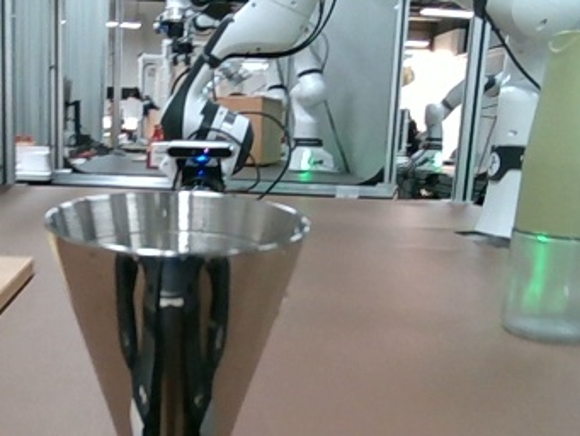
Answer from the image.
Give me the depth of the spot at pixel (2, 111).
1556 millimetres
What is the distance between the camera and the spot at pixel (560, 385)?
443 millimetres
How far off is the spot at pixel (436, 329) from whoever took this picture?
558 millimetres
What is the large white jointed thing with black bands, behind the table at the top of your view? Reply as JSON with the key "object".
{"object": "robot arm"}
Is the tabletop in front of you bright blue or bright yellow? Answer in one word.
Brown
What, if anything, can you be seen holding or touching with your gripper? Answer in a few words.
Nothing that can be seen
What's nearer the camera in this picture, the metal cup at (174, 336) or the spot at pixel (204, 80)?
the metal cup at (174, 336)
